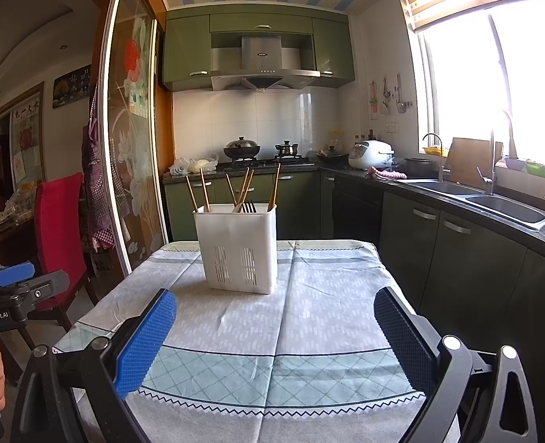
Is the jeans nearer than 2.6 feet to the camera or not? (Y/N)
not visible
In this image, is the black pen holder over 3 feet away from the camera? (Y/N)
no black pen holder in view
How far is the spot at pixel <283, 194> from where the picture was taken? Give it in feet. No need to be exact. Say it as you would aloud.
seven feet
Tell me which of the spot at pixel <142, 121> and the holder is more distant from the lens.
the spot at pixel <142, 121>
